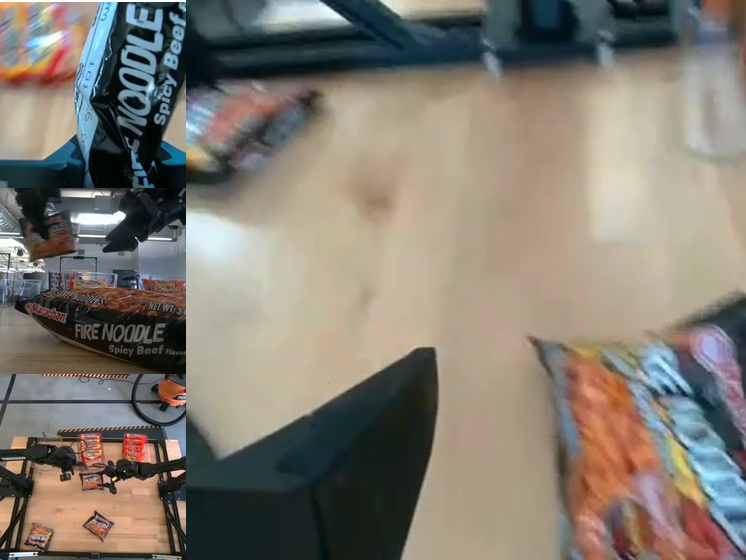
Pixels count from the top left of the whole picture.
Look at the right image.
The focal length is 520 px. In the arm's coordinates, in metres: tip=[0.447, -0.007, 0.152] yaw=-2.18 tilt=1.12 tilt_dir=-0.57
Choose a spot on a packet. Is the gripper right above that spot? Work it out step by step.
Packet: pixel (663, 448)
Spot straight below the gripper: (588, 557)
Gap right in the image ≈ 0.034 m
Gap up in the image ≈ 0.038 m
Image right, in the arm's axes = (cos(yaw), sin(yaw)) = (cos(-2.18), sin(-2.18)) = (-0.572, -0.820)
Image up, in the arm's axes = (-sin(yaw), cos(yaw)) = (0.820, -0.572)
Move = gap right × image right + gap up × image up = 0.034 × (-0.572, -0.820) + 0.038 × (0.820, -0.572) = (0.012, -0.050) m
Goal = tip + move = (0.447, -0.007) + (0.012, -0.050) = (0.459, -0.057) m
Length of the move = √(0.012² + (-0.050)²) = 0.051 m
Lined up (within 0.02 m)? 0.051 ≥ 0.02, so no
